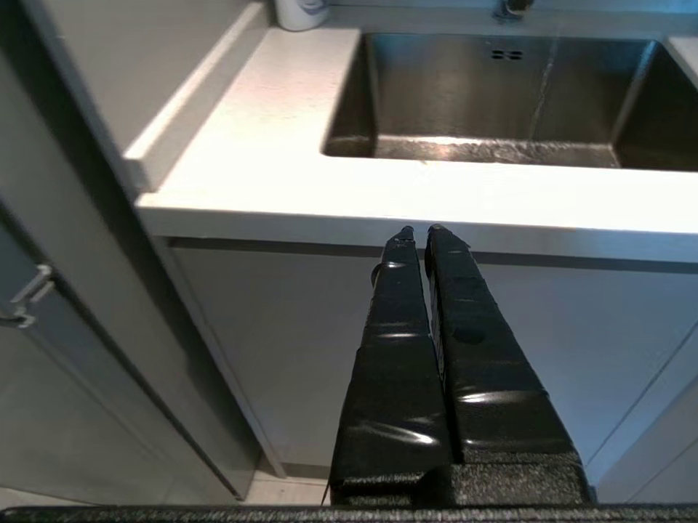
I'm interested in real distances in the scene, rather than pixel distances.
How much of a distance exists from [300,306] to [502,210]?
27.5 cm

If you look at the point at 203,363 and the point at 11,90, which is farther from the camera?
the point at 203,363

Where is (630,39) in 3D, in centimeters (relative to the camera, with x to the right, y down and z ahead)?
(46.0, -36.4, 72.5)

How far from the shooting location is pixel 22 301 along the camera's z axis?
0.47m

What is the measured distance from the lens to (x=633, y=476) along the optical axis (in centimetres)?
76.6

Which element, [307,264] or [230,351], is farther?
[230,351]

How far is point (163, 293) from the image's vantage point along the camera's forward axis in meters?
0.68

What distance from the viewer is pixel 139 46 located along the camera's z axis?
48.3 cm

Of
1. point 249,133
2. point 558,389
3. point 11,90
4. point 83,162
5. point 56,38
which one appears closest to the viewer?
point 56,38

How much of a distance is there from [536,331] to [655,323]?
138mm

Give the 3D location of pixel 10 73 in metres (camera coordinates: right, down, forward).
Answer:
(-0.289, -0.162, 0.430)

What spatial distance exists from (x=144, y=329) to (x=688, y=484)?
0.78 meters

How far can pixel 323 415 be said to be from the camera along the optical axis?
32.15 inches

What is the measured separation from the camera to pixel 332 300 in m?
0.57

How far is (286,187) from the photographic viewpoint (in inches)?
19.28

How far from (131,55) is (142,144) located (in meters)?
0.09

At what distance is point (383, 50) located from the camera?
80.6 centimetres

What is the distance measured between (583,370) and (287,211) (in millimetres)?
452

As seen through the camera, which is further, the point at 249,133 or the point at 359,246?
the point at 249,133

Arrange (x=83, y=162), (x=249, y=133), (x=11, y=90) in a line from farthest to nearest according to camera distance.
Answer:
(x=249, y=133), (x=83, y=162), (x=11, y=90)

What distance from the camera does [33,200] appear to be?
467mm

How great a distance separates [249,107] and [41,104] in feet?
0.73

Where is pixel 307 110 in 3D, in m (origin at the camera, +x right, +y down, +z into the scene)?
(-0.050, -0.188, 0.596)
